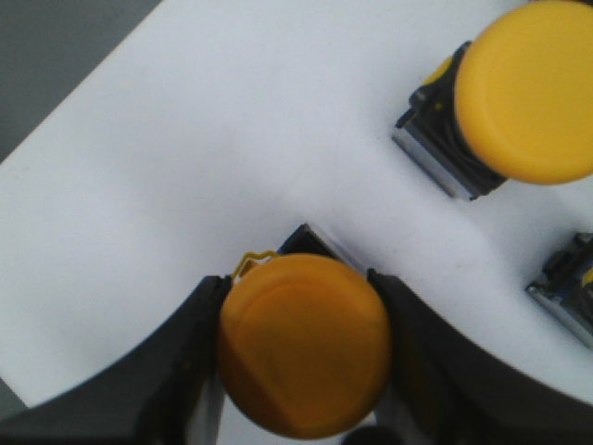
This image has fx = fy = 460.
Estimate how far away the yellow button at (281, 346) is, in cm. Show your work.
Real size ~ 3.5 cm
Edge pixels: (218, 346), (390, 346)
Size in the image = 390 - 218 = 172 px
Depth = focal length * real size / size in the image = 460 * 3.5 / 172 = 9.4 cm
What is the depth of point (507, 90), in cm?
9.8
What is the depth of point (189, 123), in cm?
17.9
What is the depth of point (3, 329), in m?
0.182
